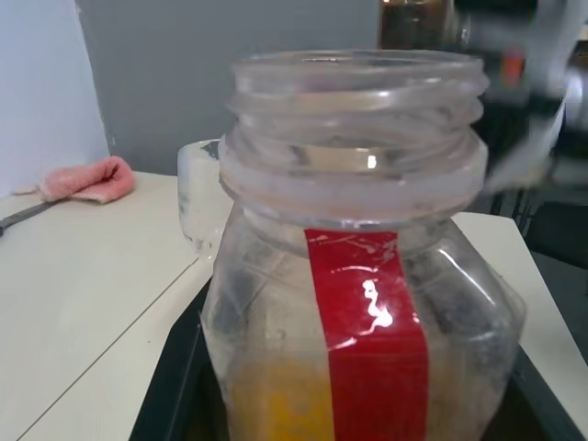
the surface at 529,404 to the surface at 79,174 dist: 64 cm
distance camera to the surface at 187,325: 7 cm
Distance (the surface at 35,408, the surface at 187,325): 26 cm
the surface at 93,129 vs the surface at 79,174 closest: The surface at 79,174
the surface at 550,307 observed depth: 33 cm
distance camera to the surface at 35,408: 24 cm
